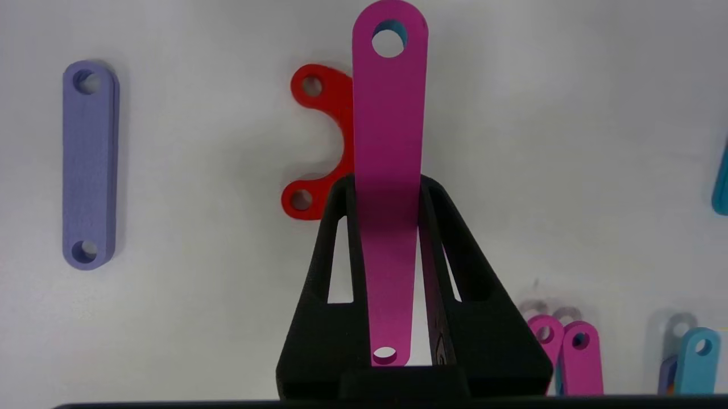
Out of the pink strip at pixel (389,142) and the purple strip at pixel (89,165), which one is the farther away?
Answer:
purple strip
Next: overall length of the purple strip at pixel (89,165). Report lengths in meters. Round it. Leave out the unit.
Answer:
0.09
